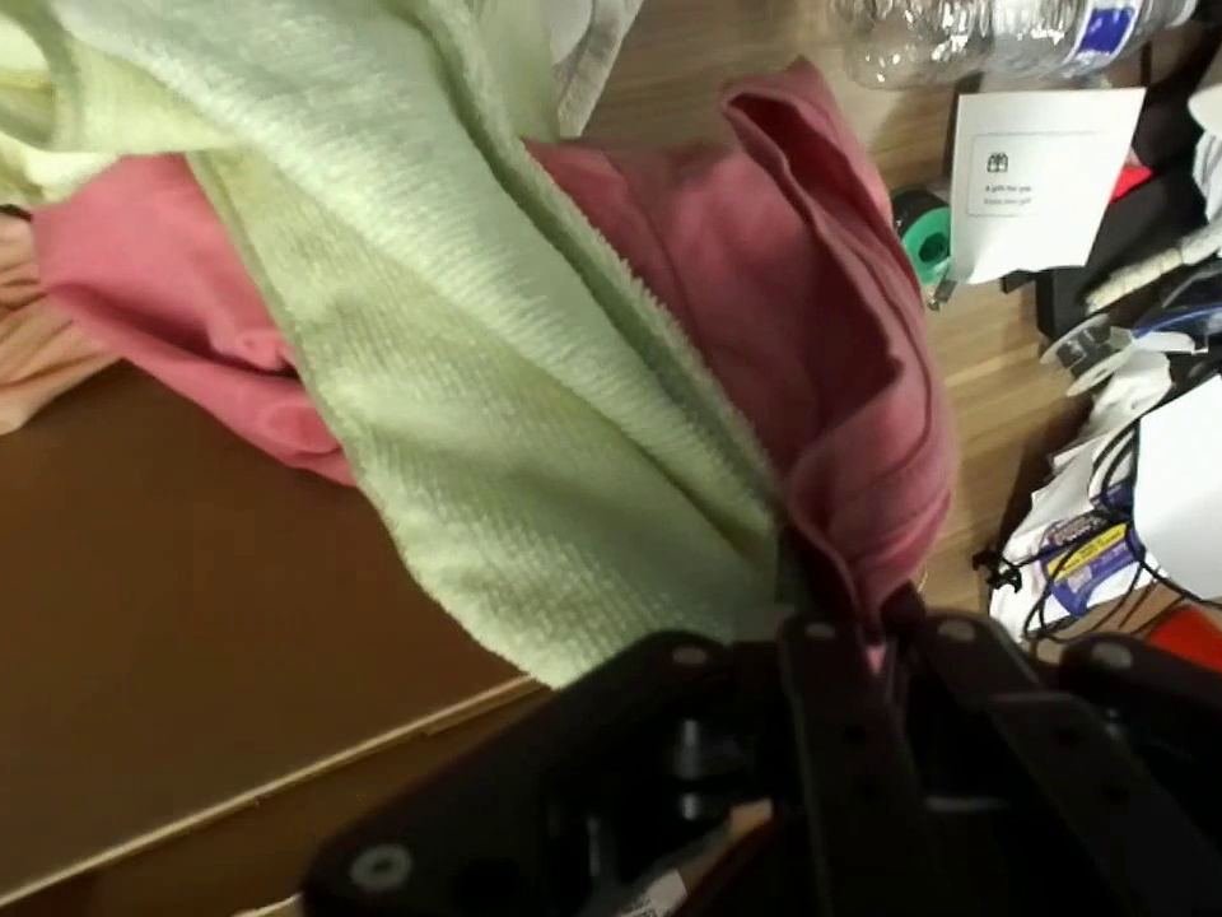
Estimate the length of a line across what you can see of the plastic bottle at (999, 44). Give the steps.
Actual size: about 14.7 cm
Edges: (844, 44), (1142, 44)
Size in pixels = 1142 - 844 = 298 px
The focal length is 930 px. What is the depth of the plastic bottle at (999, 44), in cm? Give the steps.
Distance = focal length * actual size / size in pixels = 930 * 14.7 / 298 = 45.9 cm
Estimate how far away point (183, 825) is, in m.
0.240
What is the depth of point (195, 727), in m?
0.261
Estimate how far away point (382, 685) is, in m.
0.264
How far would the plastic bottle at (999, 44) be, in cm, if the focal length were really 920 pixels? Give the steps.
Distance = focal length * actual size / size in pixels = 920 * 14.7 / 298 = 45.4 cm
